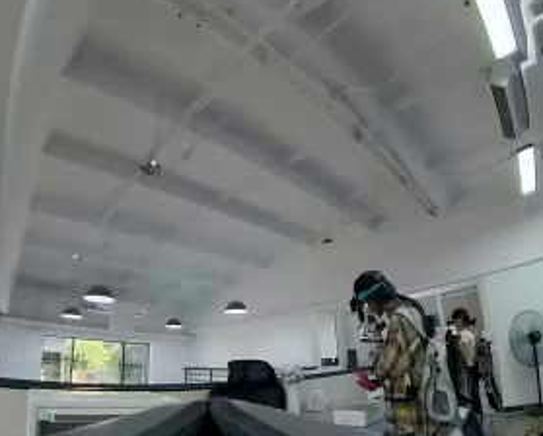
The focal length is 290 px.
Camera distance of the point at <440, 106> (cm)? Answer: 293.5 cm.
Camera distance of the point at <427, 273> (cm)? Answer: 473.4 cm.
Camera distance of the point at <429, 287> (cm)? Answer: 464.1 cm.
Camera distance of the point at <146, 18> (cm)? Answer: 198.6 cm.
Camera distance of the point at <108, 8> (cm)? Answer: 183.7 cm.
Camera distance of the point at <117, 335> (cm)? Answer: 523.2 cm.
